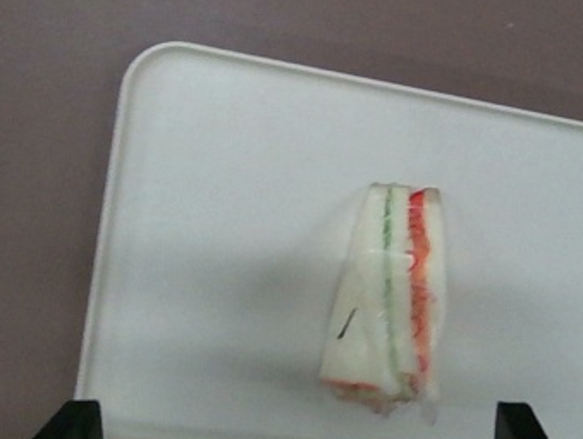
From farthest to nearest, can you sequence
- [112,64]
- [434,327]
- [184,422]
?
1. [184,422]
2. [112,64]
3. [434,327]

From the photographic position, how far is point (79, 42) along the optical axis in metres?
0.420

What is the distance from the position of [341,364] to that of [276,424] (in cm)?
7.7

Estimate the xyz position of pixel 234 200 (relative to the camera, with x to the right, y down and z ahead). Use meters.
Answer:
(-0.036, -0.012, 0.436)

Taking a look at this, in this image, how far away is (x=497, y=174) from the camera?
443 millimetres

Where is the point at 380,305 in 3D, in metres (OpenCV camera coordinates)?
(0.053, 0.050, 0.391)

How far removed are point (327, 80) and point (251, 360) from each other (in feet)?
0.627

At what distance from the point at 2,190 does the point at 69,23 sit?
111 millimetres

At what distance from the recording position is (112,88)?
42.5 cm

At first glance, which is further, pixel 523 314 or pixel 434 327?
pixel 523 314

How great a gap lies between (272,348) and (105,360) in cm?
10.7

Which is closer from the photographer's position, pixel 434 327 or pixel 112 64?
pixel 434 327

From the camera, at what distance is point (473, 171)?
441 mm

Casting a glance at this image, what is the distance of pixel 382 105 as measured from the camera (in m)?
0.433

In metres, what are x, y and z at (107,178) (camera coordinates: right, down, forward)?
(-0.114, -0.026, 0.429)

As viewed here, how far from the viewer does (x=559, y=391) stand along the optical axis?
0.464 m

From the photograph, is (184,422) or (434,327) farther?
(184,422)

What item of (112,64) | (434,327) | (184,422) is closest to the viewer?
(434,327)

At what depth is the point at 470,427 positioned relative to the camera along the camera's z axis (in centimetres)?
46.4

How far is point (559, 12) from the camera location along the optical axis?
1.419ft

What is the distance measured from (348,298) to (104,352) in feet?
0.530

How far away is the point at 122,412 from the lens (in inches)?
17.71

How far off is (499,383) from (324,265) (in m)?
0.151
